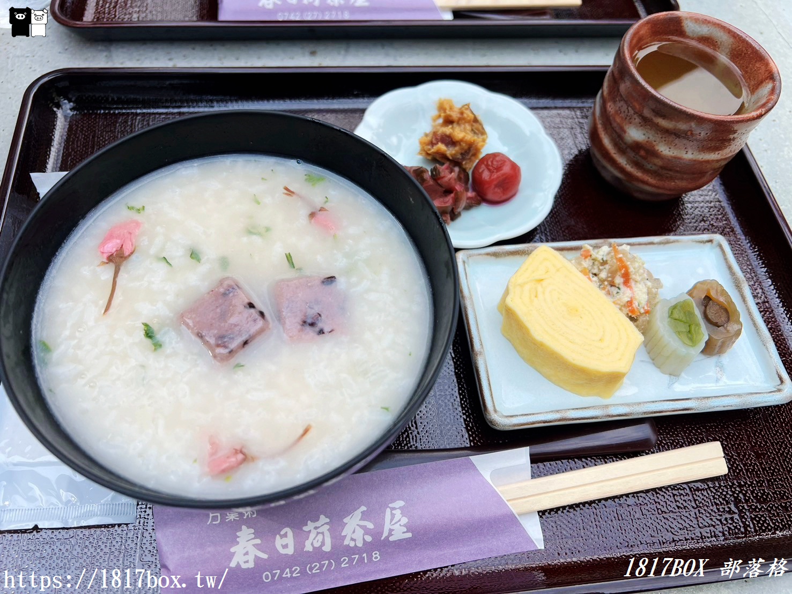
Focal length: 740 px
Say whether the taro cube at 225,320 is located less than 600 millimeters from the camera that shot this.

Yep

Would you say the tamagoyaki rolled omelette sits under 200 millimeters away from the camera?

Nope

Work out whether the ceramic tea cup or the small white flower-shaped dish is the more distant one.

The small white flower-shaped dish

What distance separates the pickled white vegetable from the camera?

297 millimeters

